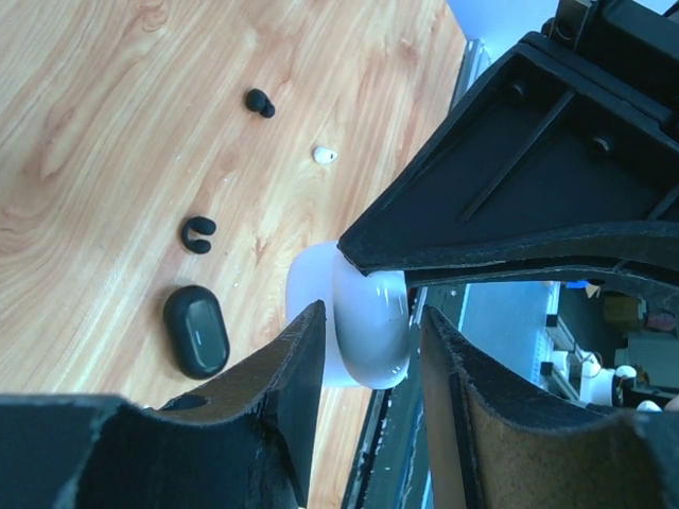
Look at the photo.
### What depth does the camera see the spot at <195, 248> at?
approx. 33.7 centimeters

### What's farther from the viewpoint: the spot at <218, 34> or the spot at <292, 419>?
the spot at <218, 34>

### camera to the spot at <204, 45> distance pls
approx. 35.8 centimeters

